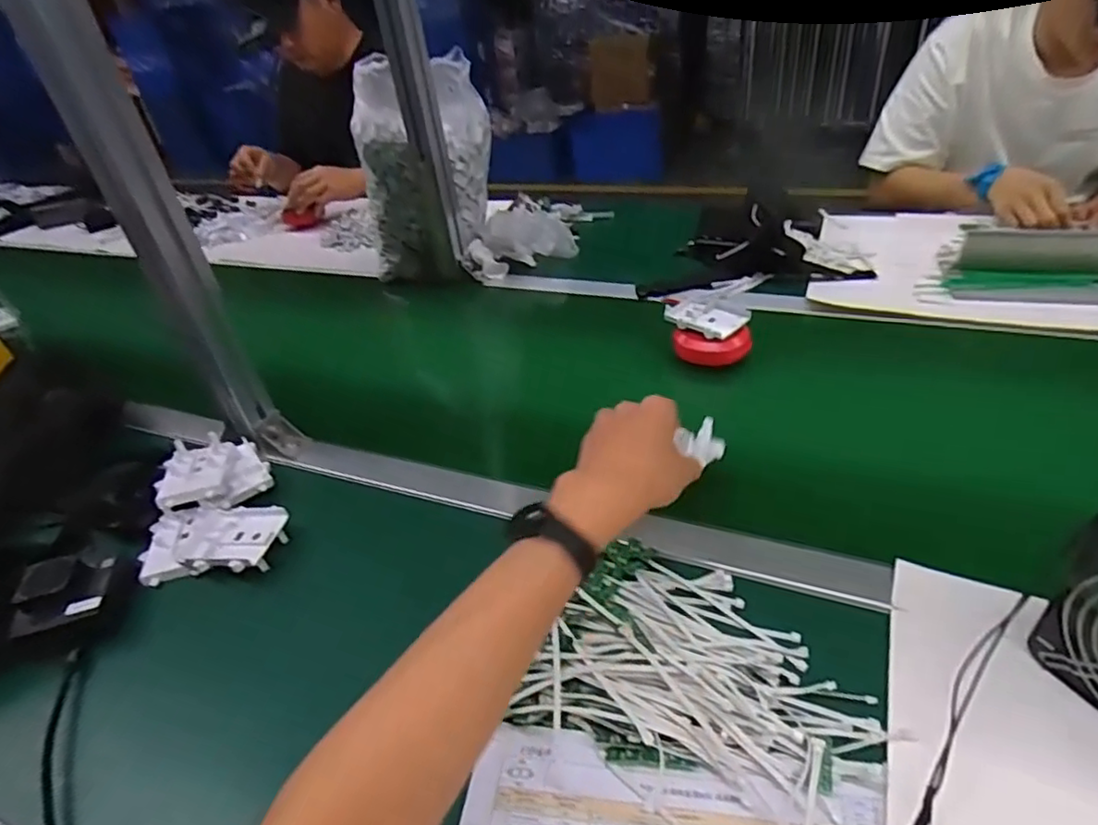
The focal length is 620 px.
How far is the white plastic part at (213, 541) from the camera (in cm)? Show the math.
Endpoints: (139, 559), (286, 538)
True size: about 13.9 cm
Size in pixels = sqrt((286 - 139)^2 + (559 - 538)^2) = 148 px
Depth = focal length * true size / size in pixels = 620 * 13.9 / 148 = 58.2 cm
